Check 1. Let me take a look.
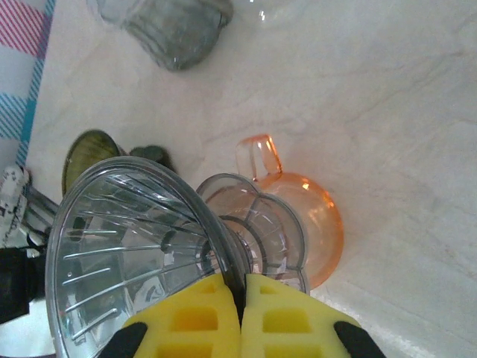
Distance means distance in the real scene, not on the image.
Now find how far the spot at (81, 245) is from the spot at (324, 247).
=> 18.1 cm
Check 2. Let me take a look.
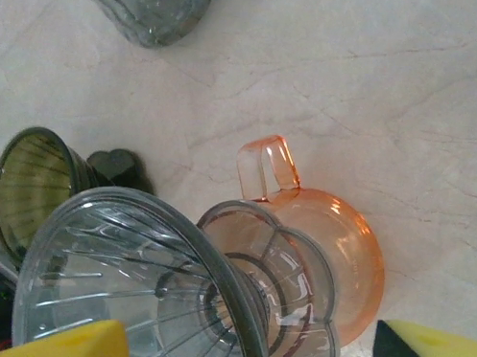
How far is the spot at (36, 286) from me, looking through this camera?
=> 13.6 cm
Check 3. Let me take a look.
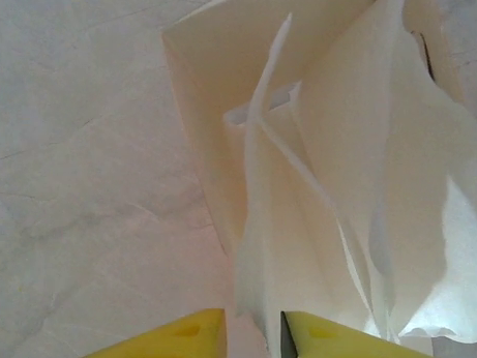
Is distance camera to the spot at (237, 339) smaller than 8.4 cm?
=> Nope
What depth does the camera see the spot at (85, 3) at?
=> 19.2 cm
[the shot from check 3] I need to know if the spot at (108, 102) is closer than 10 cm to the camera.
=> Nope
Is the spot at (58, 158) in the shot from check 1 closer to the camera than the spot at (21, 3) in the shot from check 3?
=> Nope
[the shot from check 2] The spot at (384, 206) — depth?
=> 22.7 cm
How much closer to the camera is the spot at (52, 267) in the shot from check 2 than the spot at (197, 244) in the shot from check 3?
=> 4.9 cm
